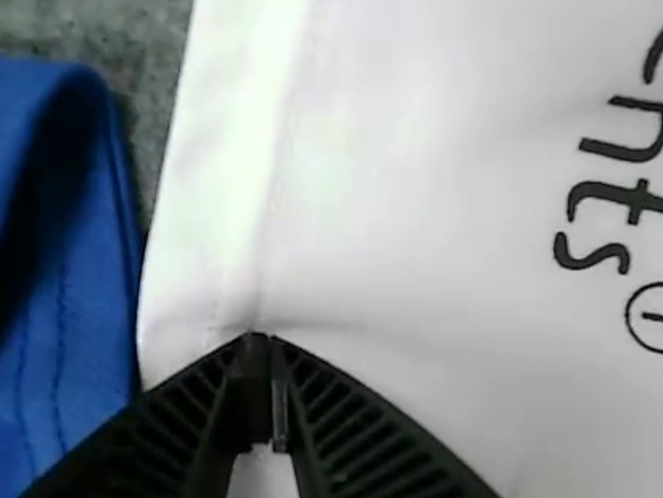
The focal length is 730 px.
Query: Report the depth value at pixel column 198, row 313.
Result: 11.5 centimetres
Query: Which has the lower depth value, pixel column 7, row 142 or pixel column 605, row 315?
Result: pixel column 7, row 142
Query: Distance between pixel column 605, row 315 and pixel column 383, row 374 please
Result: 3.8 centimetres
Query: How far back from the lens is pixel column 358, row 81?
Result: 11.4 centimetres
Query: If I'm looking through this camera, how far away is pixel column 618, row 476?
Result: 12.6 centimetres
Query: What's the distance from my viewpoint to pixel column 419, row 103?
Result: 11.5 centimetres
